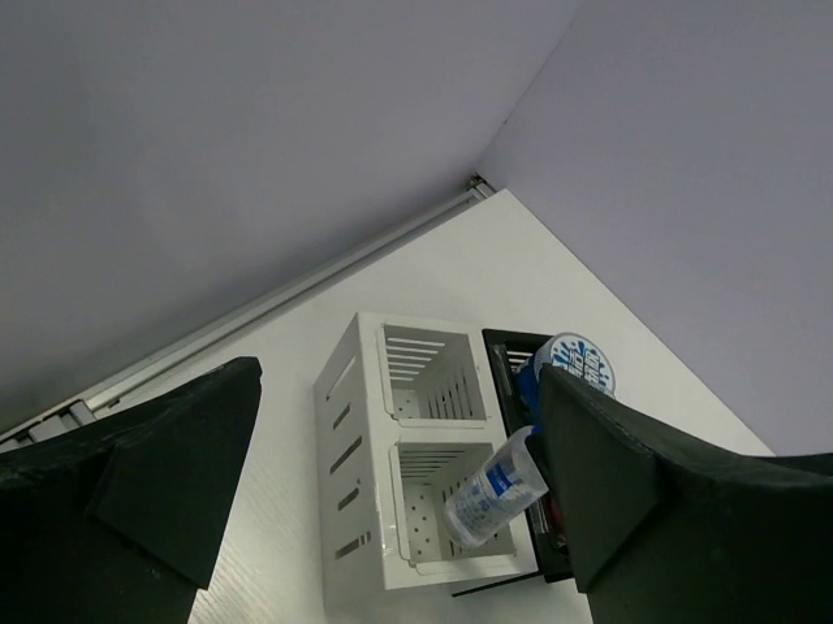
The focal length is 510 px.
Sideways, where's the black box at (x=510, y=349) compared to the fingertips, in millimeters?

84 mm right

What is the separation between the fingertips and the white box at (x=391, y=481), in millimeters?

190 mm

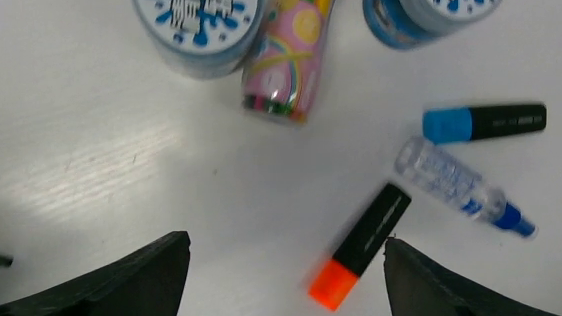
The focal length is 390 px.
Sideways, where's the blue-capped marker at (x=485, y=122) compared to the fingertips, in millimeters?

144 mm right

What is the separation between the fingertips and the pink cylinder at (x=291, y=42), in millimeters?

133 mm

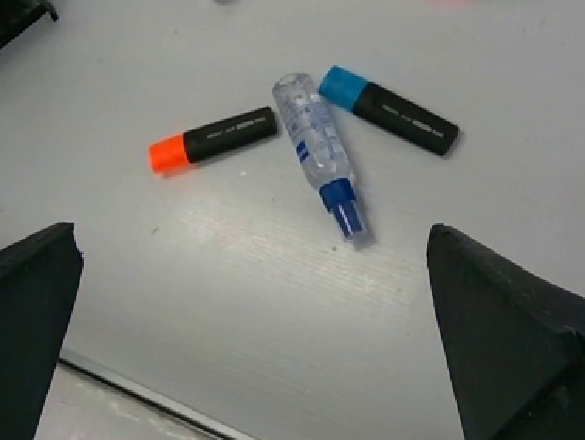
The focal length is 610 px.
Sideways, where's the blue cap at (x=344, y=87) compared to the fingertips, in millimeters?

54 mm right

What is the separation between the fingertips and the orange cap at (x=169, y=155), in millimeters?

338 mm

